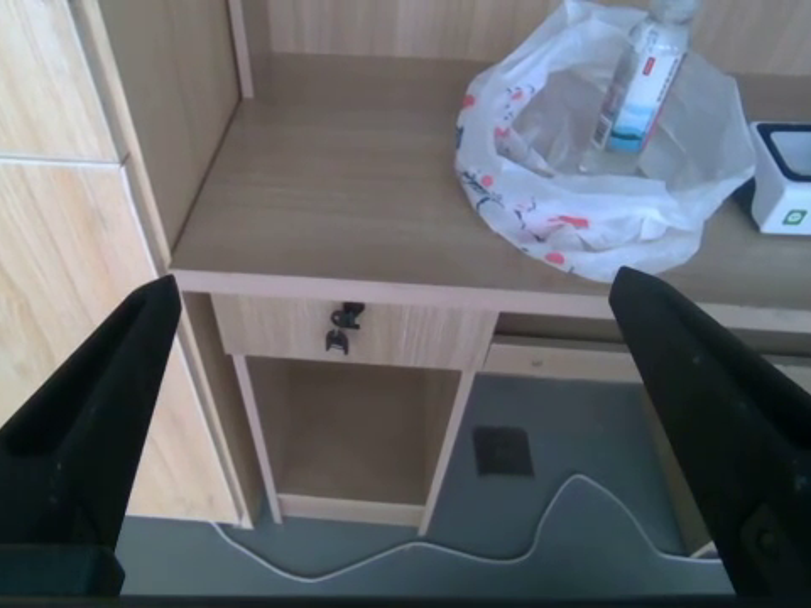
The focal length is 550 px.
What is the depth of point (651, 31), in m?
0.504
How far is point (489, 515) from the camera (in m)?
1.043
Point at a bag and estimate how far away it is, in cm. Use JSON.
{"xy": [590, 222], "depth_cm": 50.0}
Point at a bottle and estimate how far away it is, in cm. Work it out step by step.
Pixel: (647, 68)
Edge pixels: (614, 76), (665, 96)
Span in the image = √((665 - 614)² + (96 - 76)²) = 55 px
Physical span ≈ 5.0 cm
Distance = focal length × physical span / span in the image = 550 × 5.0 / 55 = 50.0 cm
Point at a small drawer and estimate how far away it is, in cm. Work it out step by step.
Pixel: (414, 336)
Edge pixels: (218, 323), (488, 341)
Span in the image = √((488 - 218)² + (341 - 323)²) = 271 px
Physical span ≈ 28.6 cm
Distance = focal length × physical span / span in the image = 550 × 28.6 / 271 = 58.0 cm
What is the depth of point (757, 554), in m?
0.081
